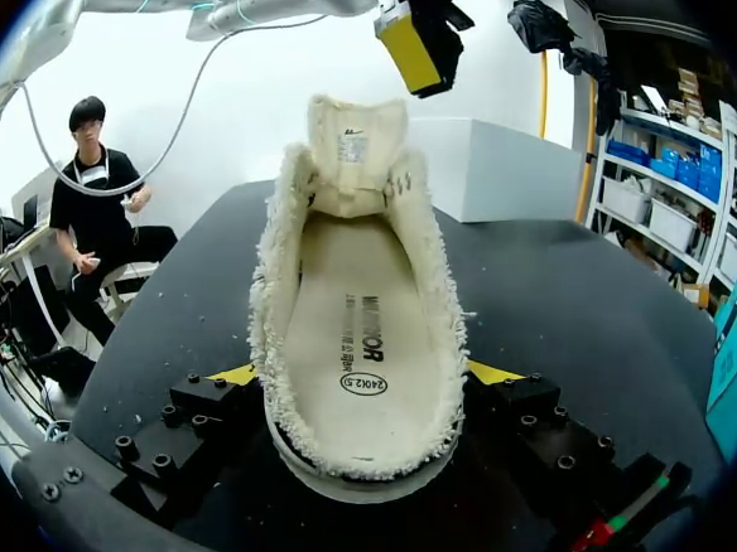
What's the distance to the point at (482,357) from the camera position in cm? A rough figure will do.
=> 14 centimeters
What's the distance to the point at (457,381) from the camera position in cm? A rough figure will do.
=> 8 centimeters
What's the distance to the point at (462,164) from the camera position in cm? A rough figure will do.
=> 31 centimeters
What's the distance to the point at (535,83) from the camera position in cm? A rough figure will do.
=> 119 centimeters
